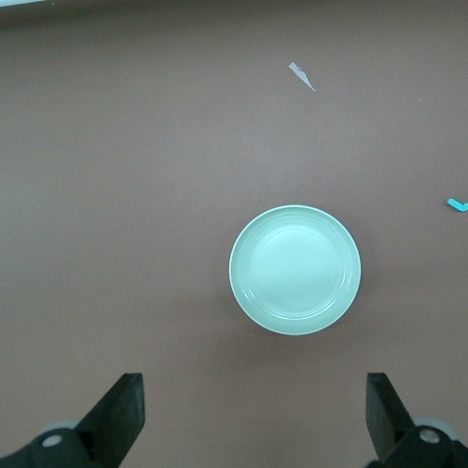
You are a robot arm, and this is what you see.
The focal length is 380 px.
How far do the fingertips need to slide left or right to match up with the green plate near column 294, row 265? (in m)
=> 0.033 right
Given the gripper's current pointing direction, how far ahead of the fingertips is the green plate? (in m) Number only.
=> 0.425
